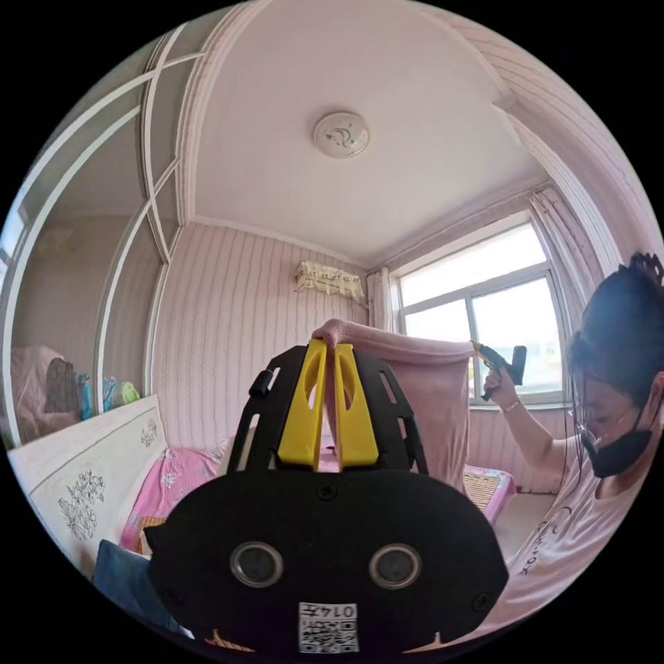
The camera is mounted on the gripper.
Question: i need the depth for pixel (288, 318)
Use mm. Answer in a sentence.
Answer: Pixel (288, 318) has a depth from the camera of 2729 millimeters.

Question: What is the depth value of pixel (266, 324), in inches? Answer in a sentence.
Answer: From the lens, pixel (266, 324) is about 100.5 inches away.

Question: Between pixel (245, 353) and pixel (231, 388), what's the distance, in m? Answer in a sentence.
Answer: The distance of pixel (245, 353) from pixel (231, 388) is about 0.480 meters.

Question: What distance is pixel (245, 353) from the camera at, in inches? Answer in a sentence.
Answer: Measured from the camera, pixel (245, 353) is 92.9 inches away.

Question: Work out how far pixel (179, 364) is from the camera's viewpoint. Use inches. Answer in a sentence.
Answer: In this image, the depth of pixel (179, 364) is roughly 74.8 inches.

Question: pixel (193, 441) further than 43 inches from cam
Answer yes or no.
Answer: yes

